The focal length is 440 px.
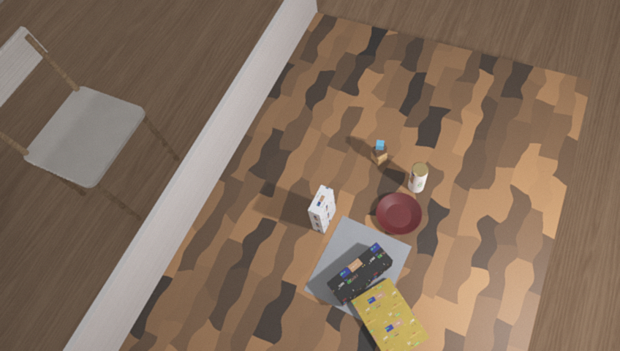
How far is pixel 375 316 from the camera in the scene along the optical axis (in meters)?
1.31

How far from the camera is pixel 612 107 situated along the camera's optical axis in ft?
7.44

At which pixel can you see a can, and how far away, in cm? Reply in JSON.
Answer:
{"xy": [417, 177], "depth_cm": 139.0}

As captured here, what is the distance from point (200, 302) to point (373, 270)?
569 millimetres

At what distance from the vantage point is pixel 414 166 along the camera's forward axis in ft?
4.58

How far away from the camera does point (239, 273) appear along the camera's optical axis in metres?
1.44

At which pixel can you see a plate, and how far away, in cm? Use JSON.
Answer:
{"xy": [398, 213], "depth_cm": 146.9}

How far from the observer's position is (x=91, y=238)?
226.6 centimetres

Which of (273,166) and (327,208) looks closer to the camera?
(327,208)

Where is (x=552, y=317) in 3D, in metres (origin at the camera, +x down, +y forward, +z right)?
(0.606, 1.858, 1.032)

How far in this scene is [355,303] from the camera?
52.56 inches

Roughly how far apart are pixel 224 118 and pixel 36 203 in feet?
5.06

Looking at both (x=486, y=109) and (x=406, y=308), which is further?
(x=486, y=109)

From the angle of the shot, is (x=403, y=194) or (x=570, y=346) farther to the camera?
(x=570, y=346)

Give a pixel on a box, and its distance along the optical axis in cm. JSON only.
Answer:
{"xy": [360, 273], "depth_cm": 132.7}

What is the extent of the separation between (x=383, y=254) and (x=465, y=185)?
15.63 inches

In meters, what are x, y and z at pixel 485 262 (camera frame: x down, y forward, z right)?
(0.274, 1.370, 0.552)

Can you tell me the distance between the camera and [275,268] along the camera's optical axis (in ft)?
4.71

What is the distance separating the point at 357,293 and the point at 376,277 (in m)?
0.08

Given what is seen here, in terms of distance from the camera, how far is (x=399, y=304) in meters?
1.32
